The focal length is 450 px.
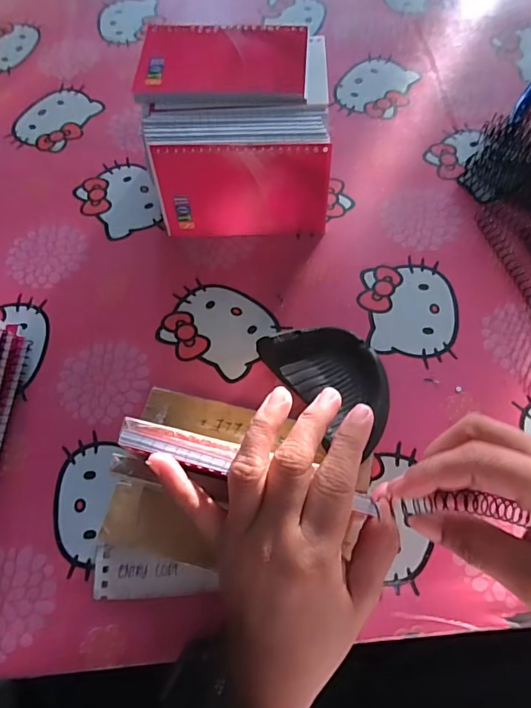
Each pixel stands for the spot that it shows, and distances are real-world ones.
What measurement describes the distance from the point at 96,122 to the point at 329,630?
470mm

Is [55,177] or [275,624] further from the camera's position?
[55,177]

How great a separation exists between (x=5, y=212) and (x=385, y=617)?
43.8 centimetres

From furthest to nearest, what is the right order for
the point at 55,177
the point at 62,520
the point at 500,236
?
the point at 55,177
the point at 500,236
the point at 62,520

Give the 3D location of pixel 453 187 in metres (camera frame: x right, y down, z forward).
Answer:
(0.164, -0.145, 0.391)

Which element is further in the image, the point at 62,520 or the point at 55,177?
the point at 55,177

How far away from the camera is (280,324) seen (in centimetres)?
34.8

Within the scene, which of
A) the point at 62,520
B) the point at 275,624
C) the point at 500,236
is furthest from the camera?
the point at 500,236

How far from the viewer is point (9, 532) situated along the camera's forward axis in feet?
0.969

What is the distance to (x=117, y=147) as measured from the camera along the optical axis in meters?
0.426

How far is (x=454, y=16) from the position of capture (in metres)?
0.484

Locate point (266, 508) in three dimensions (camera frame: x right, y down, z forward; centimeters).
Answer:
(0.1, 7.0, 20.3)

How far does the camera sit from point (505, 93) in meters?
0.432

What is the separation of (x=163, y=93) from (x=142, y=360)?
203mm

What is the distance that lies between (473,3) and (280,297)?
422 millimetres

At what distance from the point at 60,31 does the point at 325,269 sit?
1.379 feet

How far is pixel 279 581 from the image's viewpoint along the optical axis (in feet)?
0.633

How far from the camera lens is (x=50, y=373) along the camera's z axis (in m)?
0.339

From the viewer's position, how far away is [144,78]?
1.118 feet

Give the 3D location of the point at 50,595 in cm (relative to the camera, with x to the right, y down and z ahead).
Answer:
(-13.5, 15.2, 28.1)

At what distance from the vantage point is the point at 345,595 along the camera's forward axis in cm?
19.9

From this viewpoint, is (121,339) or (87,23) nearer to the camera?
(121,339)

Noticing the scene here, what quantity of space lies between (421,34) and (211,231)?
328 millimetres
